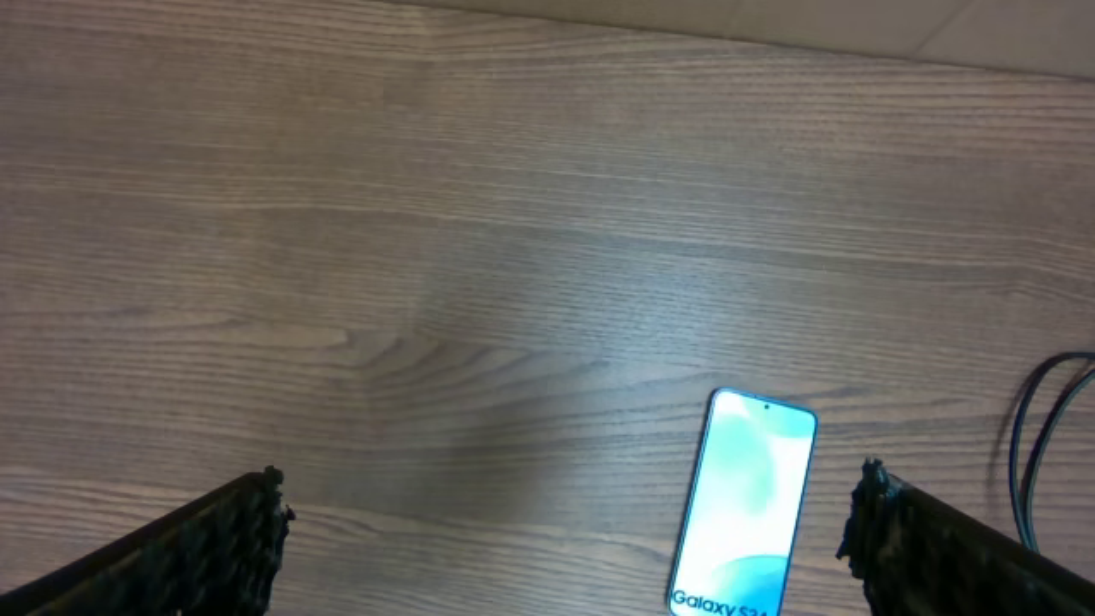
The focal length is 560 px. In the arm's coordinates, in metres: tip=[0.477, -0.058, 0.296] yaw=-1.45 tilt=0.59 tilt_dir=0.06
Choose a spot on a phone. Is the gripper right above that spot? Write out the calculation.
Phone: at (728, 580)
Where the gripper would land: (529, 411)
Error right in the picture ≈ 0.136 m
Error up in the picture ≈ -0.111 m
Picture right, in the arm's axes = (cos(yaw), sin(yaw)) = (cos(-1.45), sin(-1.45)) = (0.121, -0.993)
Picture up, in the arm's axes = (-sin(yaw), cos(yaw)) = (0.993, 0.121)
Move = error right × picture right + error up × picture up = 0.136 × (0.121, -0.993) + (-0.111) × (0.993, 0.121) = (-0.094, -0.148) m
Goal = tip + move = (0.477, -0.058) + (-0.094, -0.148) = (0.383, -0.206) m
Distance to move = √((-0.094)² + (-0.148)²) = 0.175 m
Lined up (within 0.02 m)? 0.175 ≥ 0.02, so no
